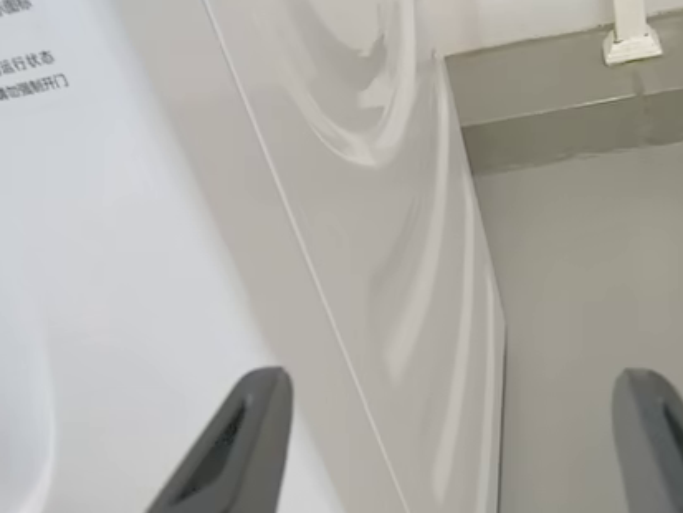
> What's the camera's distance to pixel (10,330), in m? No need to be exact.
Approximately 0.31 metres
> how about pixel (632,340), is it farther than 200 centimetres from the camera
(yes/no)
No
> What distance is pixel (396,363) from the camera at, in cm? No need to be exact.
Approximately 40 centimetres
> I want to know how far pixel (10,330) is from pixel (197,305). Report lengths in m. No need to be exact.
Approximately 0.09 metres
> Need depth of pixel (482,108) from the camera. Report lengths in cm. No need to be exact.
Approximately 103 centimetres
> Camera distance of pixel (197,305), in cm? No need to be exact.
Approximately 26 centimetres
